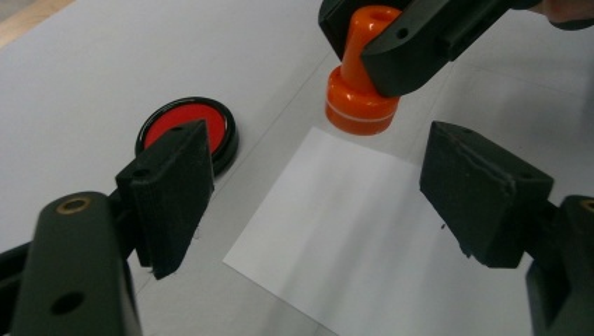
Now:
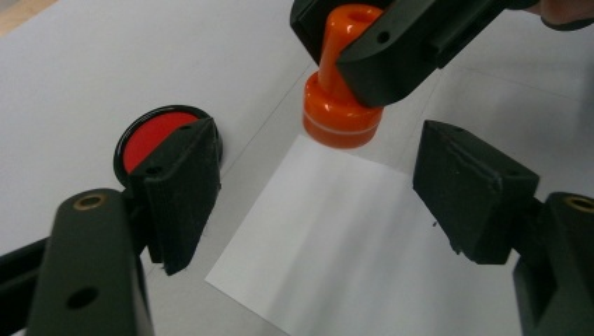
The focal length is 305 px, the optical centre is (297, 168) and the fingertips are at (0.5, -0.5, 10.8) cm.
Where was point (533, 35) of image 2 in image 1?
[539, 35]
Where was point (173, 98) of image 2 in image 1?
[191, 90]
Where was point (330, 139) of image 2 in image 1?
[351, 126]
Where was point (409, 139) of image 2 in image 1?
[418, 133]
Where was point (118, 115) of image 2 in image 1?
[136, 106]
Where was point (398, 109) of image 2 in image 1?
[411, 101]
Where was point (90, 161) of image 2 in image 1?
[109, 150]
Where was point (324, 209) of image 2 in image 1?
[336, 198]
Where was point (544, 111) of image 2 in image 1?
[549, 108]
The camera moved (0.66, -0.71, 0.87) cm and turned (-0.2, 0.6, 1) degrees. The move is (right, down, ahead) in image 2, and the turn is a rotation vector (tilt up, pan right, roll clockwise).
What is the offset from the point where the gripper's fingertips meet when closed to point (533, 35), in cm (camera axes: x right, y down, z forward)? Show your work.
Match in image 1: (539, 35)
Lens distortion: small
With the camera's turn undone = (539, 35) rotated by (0.2, -0.6, -1) degrees = (532, 31)
Shift in y = 31 − 35 = -4 px, too small to triangulate
Estimated depth ≈ 23.2 cm
Right of the camera ≈ 18.1 cm
Down from the camera ≈ -10.2 cm
Offset = (right, down, depth) − fingertips = (18.1, -10.2, 23.2) − (0.5, -0.5, 10.8) = (17.6, -9.7, 12.4) cm
Between the fingers? no
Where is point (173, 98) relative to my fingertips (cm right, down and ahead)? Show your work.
Match in image 1: (191, 90)
Lens distortion: small
With the camera's turn undone = (191, 90) rotated by (0.2, -0.6, -1) degrees = (186, 90)
Shift in x = 186 − 173 = 13 px
Pixels from centre = 186 − 297 = -111 px
Depth = (focal length × move right − pixels from centre × move ahead) / shift = (305 × 0.66 − (-111) × 0.87) / 13 = (201.3 − (-96.57)) / 13 = 297.87 / 13 = 22.9 cm
Right of the camera = (x − centre x) × depth / focal length = (173 − 297) × 22.9 / 305 = -9.3 cm
Down from the camera = (y − centre y) × depth / focal length = (98 − 168) × 22.9 / 305 = -5.3 cm
Offset = (right, down, depth) − fingertips = (-9.3, -5.3, 22.9) − (0.5, -0.5, 10.8) = (-9.8, -4.8, 12.1) cm
Between the fingers? no
